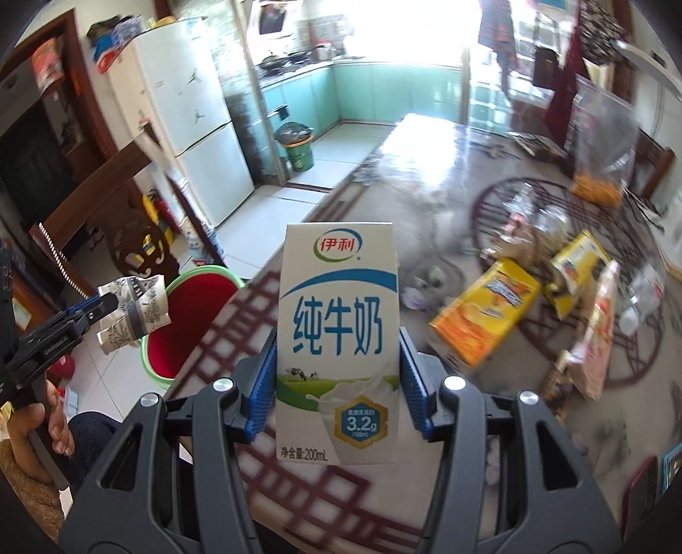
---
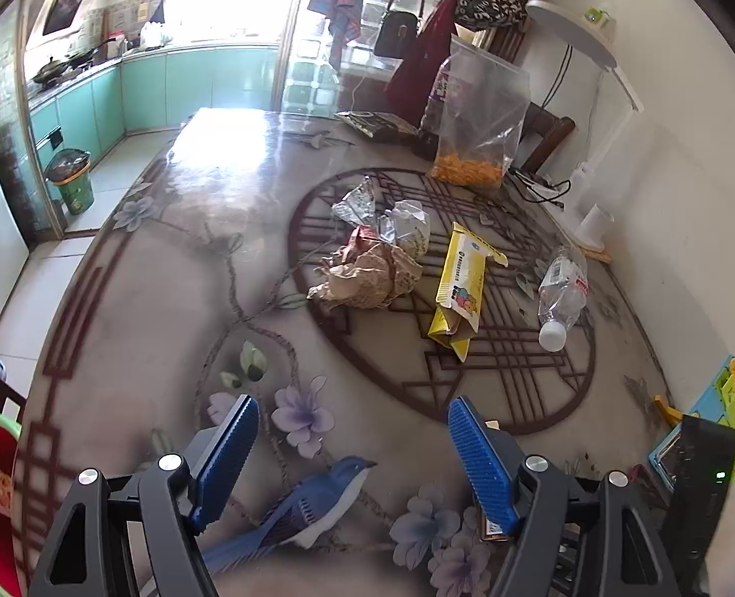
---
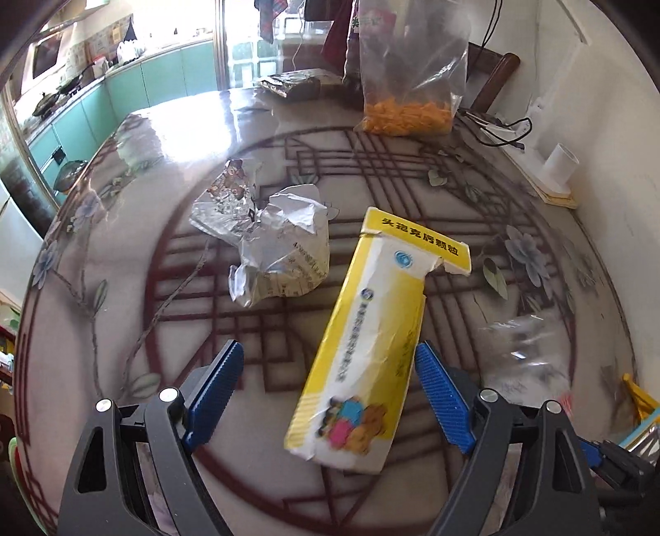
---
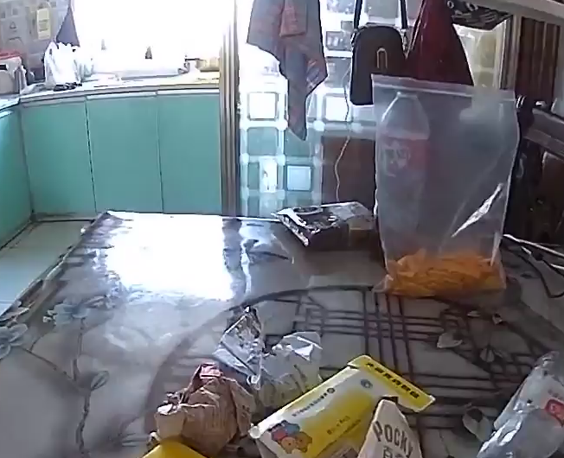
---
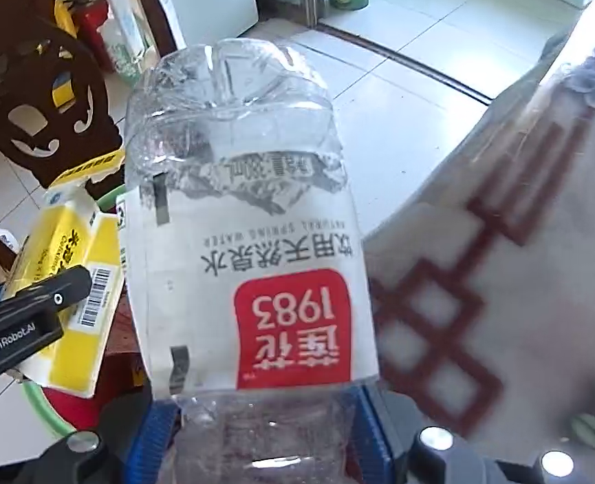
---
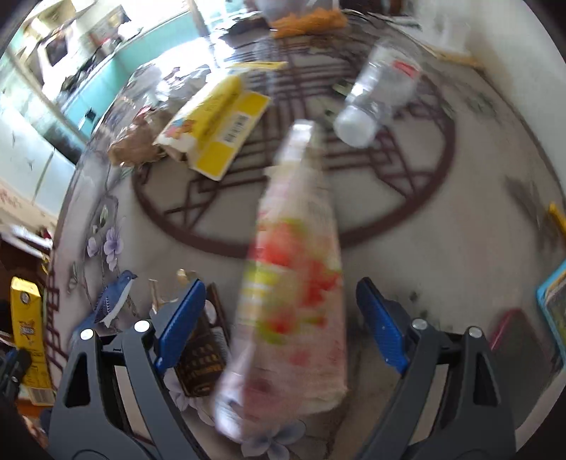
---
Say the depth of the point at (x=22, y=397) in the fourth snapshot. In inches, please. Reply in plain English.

The distance between the lens and the point at (x=22, y=397) in the fourth snapshot is 17.5 inches.

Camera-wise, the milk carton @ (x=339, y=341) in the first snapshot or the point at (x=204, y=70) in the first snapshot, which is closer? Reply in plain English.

Between the point at (x=204, y=70) in the first snapshot and the milk carton @ (x=339, y=341) in the first snapshot, the nearer to the camera turns out to be the milk carton @ (x=339, y=341) in the first snapshot.

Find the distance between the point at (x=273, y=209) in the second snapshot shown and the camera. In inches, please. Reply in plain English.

The point at (x=273, y=209) in the second snapshot shown lies at roughly 13.4 inches from the camera.

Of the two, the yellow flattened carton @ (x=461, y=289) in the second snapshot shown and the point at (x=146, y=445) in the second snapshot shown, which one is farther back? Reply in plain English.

When the yellow flattened carton @ (x=461, y=289) in the second snapshot shown and the point at (x=146, y=445) in the second snapshot shown are compared by camera distance, the farther is the yellow flattened carton @ (x=461, y=289) in the second snapshot shown.

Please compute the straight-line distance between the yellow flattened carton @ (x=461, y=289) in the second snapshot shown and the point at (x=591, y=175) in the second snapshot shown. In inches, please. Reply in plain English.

Measured in 3D, the distance from the yellow flattened carton @ (x=461, y=289) in the second snapshot shown to the point at (x=591, y=175) in the second snapshot shown is 23.1 inches.

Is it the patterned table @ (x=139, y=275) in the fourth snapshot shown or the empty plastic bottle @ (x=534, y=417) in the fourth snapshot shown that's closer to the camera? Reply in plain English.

Depth-wise, of the patterned table @ (x=139, y=275) in the fourth snapshot shown and the empty plastic bottle @ (x=534, y=417) in the fourth snapshot shown, the nearer is the empty plastic bottle.

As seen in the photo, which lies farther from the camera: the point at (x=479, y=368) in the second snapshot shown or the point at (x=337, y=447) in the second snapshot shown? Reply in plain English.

Of the point at (x=479, y=368) in the second snapshot shown and the point at (x=337, y=447) in the second snapshot shown, the one with the larger depth is the point at (x=479, y=368) in the second snapshot shown.

